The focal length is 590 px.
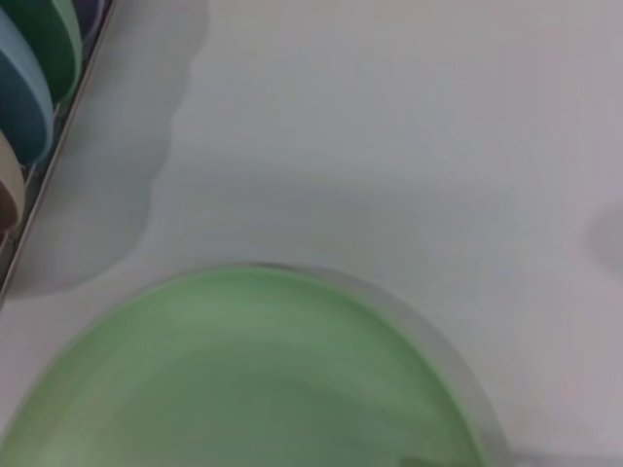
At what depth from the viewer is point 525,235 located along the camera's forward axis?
27.2cm

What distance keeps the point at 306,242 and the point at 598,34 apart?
0.584 feet

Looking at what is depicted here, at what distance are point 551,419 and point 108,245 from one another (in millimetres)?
228

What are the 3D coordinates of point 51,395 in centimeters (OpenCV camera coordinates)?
(-12.3, 7.4, 27.4)

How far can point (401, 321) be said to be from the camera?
271 mm

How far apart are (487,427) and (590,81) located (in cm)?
17.1

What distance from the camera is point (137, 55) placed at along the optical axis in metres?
0.342

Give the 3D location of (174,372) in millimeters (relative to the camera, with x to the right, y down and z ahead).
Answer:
(-67, 64, 275)

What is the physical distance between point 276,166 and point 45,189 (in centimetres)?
12.9

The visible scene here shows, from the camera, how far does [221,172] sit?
31.0 centimetres

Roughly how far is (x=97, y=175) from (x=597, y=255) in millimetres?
254

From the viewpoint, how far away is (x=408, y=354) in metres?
0.255

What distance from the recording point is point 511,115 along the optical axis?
29.0 cm

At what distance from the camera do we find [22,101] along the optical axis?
0.241 metres

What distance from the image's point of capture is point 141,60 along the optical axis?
1.117 feet

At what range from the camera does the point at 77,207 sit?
1.046 ft

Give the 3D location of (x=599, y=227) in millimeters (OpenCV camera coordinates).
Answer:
(126, -3, 267)

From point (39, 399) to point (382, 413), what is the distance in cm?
15.6
